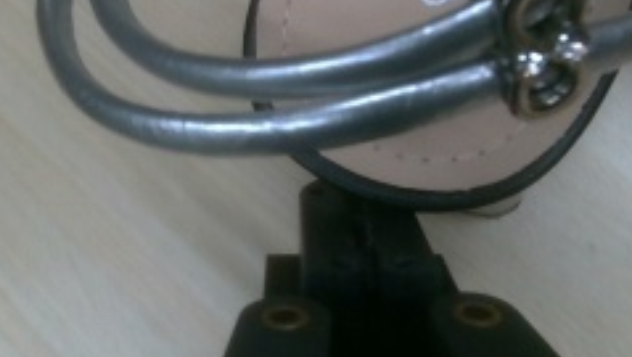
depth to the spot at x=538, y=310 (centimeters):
12.1
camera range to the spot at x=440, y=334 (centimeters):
6.9
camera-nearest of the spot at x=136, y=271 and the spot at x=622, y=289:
spot at x=622, y=289
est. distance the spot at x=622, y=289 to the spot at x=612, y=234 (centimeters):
1.1
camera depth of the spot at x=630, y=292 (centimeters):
11.8
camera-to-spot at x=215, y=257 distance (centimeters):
13.5
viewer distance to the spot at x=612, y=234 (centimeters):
11.9
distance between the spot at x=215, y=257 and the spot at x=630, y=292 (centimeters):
8.9
